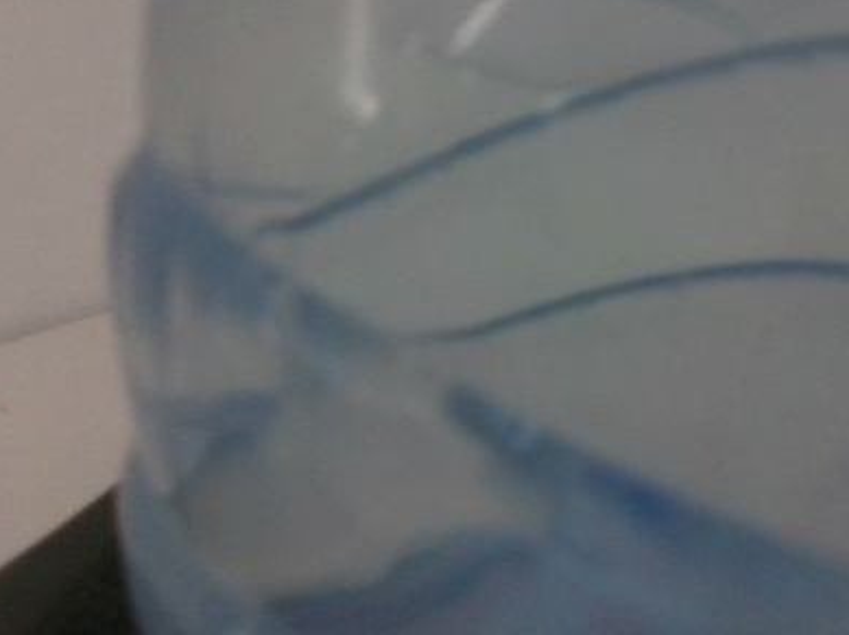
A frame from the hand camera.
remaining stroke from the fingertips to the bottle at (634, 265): 5.1 in
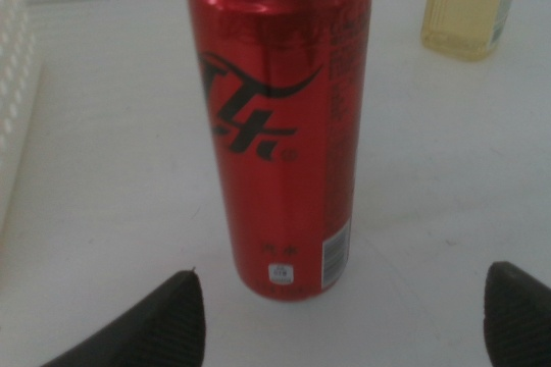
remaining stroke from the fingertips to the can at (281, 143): 1.6 in
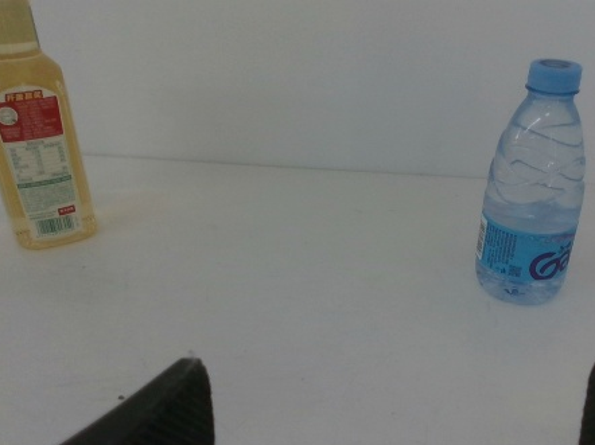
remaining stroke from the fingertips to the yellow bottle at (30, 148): 13.0 in
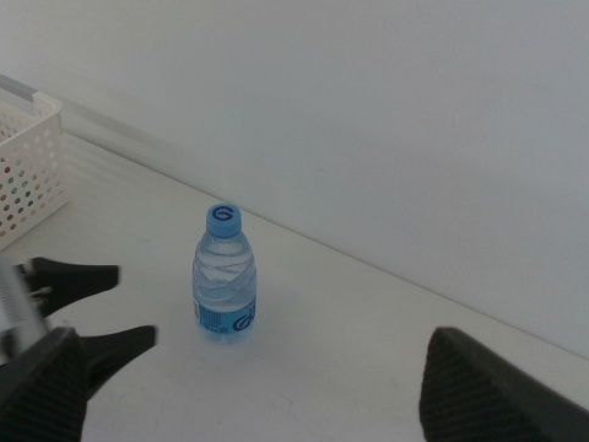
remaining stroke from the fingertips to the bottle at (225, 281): 14.3 in
